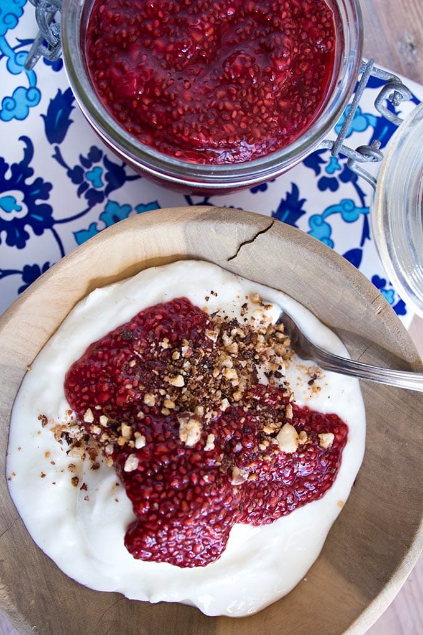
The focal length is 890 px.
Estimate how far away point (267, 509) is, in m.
0.329
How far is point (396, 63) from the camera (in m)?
0.404
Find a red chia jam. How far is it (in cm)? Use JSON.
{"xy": [199, 429], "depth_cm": 31.3}
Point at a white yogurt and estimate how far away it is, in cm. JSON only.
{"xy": [110, 507], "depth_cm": 31.9}
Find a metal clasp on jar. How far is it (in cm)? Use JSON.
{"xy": [384, 94], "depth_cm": 34.5}
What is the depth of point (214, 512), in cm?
31.2
